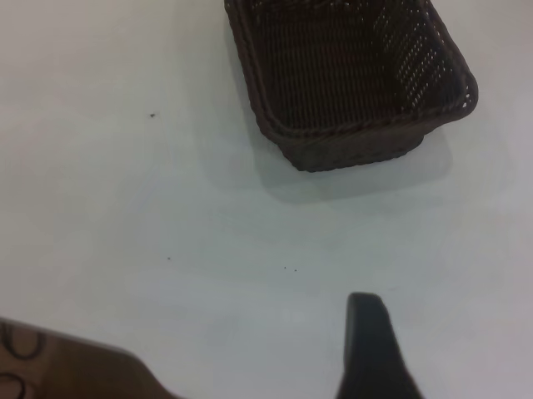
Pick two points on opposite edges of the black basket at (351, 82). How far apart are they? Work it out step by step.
Real size ~ 20.2 cm
Edges: (246, 86), (477, 86)
Size in the image = 477 - 246 = 231 px
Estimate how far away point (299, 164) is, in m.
0.50
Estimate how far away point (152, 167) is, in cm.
53.4
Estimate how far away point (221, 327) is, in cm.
44.6
